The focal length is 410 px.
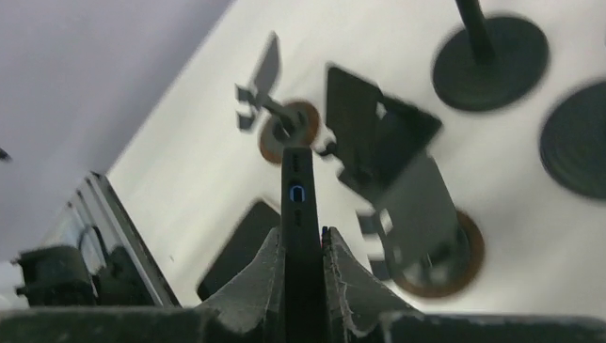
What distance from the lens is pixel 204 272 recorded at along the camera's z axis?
20.78 inches

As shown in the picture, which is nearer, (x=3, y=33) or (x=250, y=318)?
(x=250, y=318)

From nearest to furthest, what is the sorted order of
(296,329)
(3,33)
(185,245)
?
(296,329) < (185,245) < (3,33)

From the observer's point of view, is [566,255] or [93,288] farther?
[93,288]

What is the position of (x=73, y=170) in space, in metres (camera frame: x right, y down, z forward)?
(-0.428, -0.001, 0.766)

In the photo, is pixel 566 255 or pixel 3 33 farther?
pixel 3 33

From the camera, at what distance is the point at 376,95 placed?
1.100 feet

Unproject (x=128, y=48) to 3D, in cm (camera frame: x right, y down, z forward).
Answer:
(-30.3, -21.3, 71.9)

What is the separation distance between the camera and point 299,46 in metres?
0.594

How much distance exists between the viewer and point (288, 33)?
61.7 centimetres

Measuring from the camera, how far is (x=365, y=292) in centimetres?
8.5

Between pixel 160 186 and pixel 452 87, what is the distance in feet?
1.501

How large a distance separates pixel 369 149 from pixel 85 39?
21.59 inches

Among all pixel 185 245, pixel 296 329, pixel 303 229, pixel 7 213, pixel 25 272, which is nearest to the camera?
pixel 296 329

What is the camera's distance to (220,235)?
1.759ft

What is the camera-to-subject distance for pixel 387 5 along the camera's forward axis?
0.531 metres

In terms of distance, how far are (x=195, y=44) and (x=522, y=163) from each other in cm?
62.9

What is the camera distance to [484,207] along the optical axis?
0.368 meters

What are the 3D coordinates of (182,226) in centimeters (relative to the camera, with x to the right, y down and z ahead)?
(-17.3, 8.0, 58.4)

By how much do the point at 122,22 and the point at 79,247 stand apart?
1.282ft

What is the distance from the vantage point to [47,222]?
784mm

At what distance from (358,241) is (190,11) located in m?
0.554

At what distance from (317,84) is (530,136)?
0.271 meters
